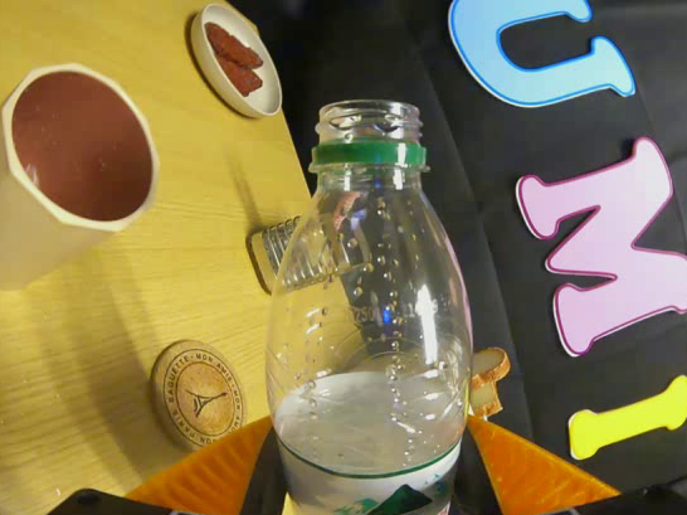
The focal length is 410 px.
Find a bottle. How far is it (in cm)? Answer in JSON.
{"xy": [366, 365], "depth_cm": 9.5}
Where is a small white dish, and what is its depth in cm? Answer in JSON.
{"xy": [254, 110], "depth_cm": 49.1}
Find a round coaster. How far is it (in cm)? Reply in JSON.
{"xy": [193, 380], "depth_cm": 24.4}
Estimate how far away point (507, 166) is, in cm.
63.4
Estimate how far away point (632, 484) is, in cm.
64.5
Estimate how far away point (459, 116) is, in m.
0.639
